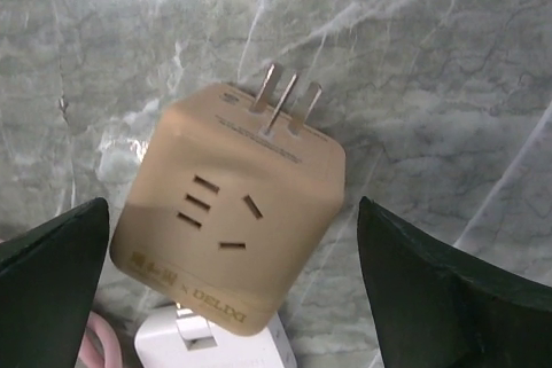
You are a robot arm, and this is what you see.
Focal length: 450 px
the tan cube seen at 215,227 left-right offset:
left: 0.3 cm
